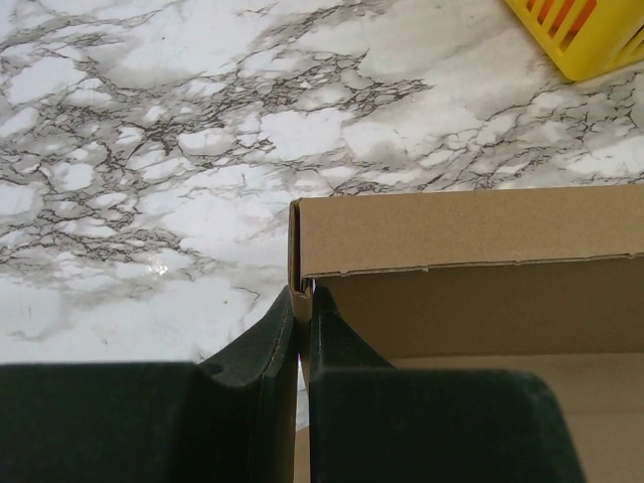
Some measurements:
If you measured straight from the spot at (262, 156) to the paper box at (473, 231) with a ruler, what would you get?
roughly 18.7 centimetres
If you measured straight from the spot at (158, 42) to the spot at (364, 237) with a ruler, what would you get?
roughly 29.2 centimetres
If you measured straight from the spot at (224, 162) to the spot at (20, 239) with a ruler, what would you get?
roughly 14.1 centimetres
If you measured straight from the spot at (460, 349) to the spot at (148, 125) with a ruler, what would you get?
roughly 25.4 centimetres
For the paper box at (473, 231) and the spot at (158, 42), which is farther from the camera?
the spot at (158, 42)
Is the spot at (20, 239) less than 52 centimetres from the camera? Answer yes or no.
yes
